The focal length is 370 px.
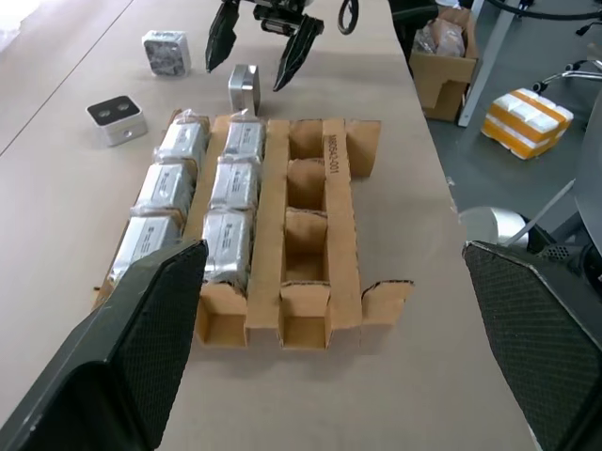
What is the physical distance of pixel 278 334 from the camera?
0.19 metres

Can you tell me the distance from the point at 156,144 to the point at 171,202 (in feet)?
0.44

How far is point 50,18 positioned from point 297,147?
1.459ft

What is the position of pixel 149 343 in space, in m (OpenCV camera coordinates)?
(-0.027, 0.021, 0.067)

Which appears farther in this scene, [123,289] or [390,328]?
[390,328]

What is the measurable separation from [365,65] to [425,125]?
123mm

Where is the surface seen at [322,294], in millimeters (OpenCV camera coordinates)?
(11, 35, 196)

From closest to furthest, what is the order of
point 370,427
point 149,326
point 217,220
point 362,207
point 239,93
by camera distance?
point 149,326 → point 370,427 → point 217,220 → point 362,207 → point 239,93

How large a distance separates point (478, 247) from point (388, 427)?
0.420 ft

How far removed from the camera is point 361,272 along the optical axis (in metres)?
0.24

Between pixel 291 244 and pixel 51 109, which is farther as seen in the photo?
pixel 51 109

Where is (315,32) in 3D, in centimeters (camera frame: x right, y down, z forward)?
(1.4, -17.9, 34.0)

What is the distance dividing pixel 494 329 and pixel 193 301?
72 mm

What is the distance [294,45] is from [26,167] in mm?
249

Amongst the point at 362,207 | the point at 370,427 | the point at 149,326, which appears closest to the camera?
the point at 149,326

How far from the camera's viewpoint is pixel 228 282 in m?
0.19

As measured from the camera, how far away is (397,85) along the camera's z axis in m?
0.40

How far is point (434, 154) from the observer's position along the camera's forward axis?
1.067 feet

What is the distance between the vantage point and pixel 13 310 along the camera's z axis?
0.713 feet

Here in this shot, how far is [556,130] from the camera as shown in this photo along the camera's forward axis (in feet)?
4.49

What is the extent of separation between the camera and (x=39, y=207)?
274 mm

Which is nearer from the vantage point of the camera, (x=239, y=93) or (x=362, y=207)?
(x=362, y=207)

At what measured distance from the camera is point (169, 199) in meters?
0.22
